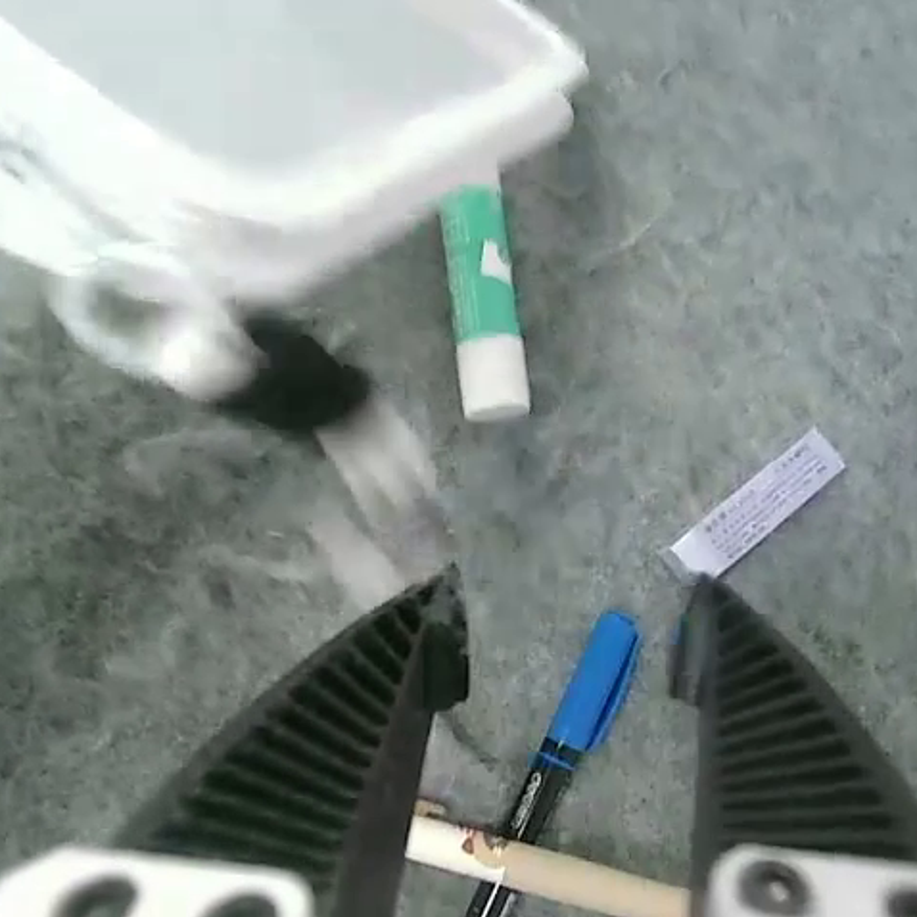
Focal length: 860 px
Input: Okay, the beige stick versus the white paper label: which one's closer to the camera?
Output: the beige stick
